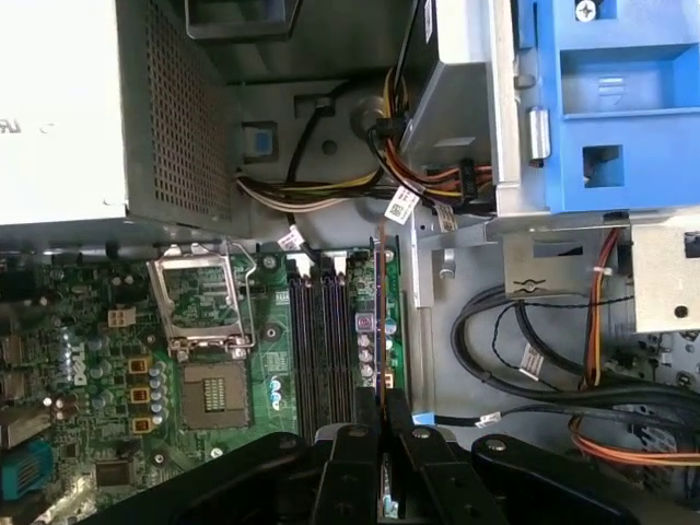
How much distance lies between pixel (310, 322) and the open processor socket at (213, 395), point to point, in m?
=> It comes to 0.076 meters.
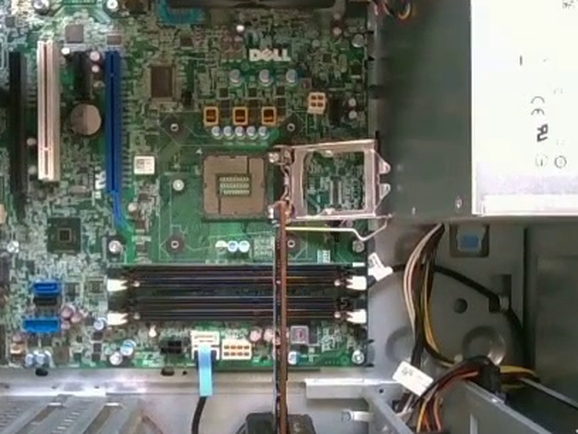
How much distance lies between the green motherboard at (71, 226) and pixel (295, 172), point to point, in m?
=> It comes to 0.147 meters.
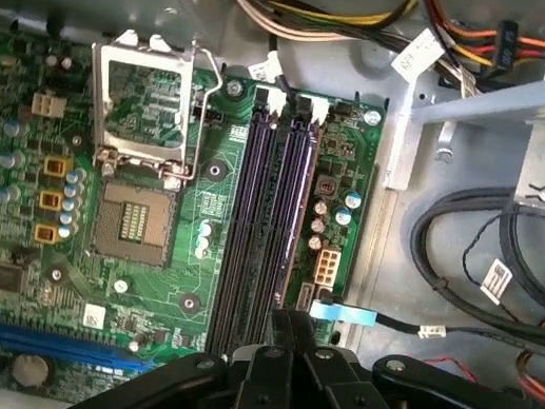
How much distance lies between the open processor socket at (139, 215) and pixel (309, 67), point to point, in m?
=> It comes to 0.119 meters.
